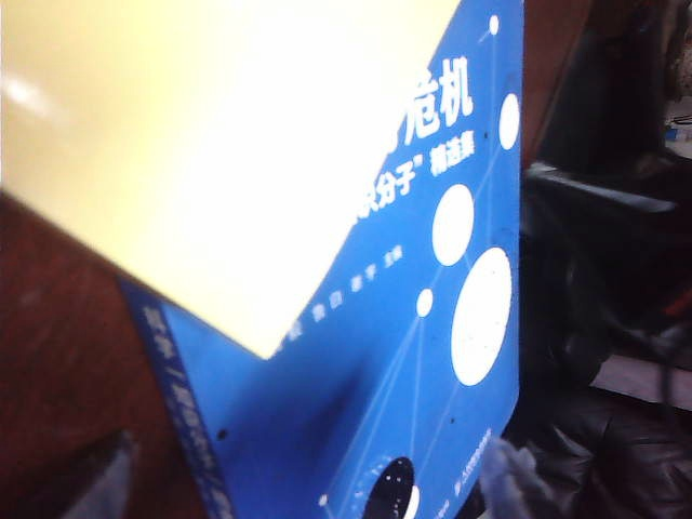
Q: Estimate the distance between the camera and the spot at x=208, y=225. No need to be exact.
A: 0.07 metres
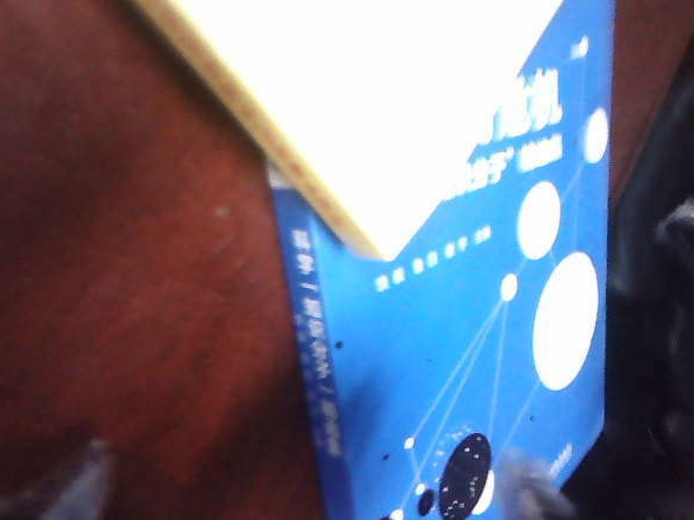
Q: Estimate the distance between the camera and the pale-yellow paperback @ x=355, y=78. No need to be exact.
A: 0.10 metres
